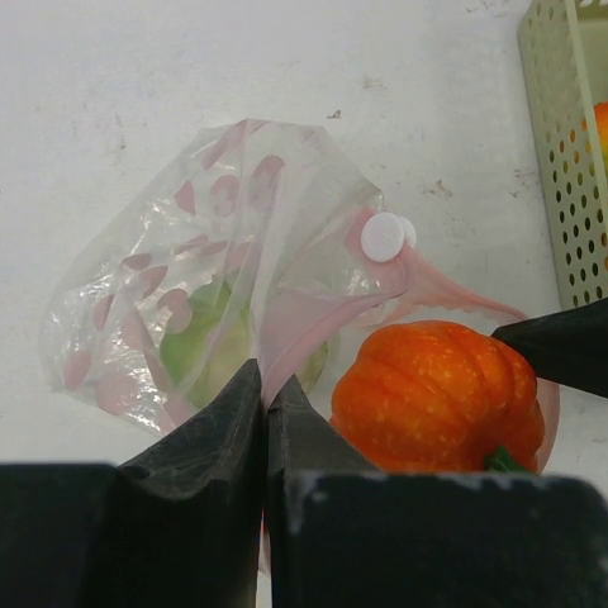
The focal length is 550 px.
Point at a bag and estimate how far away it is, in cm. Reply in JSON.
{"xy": [203, 241], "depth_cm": 38.1}
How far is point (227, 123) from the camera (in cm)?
41.1
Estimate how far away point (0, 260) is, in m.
0.392
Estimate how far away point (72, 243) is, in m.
0.395
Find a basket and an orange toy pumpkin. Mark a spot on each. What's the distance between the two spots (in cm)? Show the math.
Basket: at (554, 38), depth ≈ 36.5 cm
Orange toy pumpkin: at (435, 395), depth ≈ 17.0 cm
Gap across the image ≈ 24.9 cm
Depth gap = 36.5 - 17.0 = 19.5 cm
Distance = sqrt(gap across the image^2 + depth gap^2) = sqrt(24.9^2 + 19.5^2) = 31.6 cm
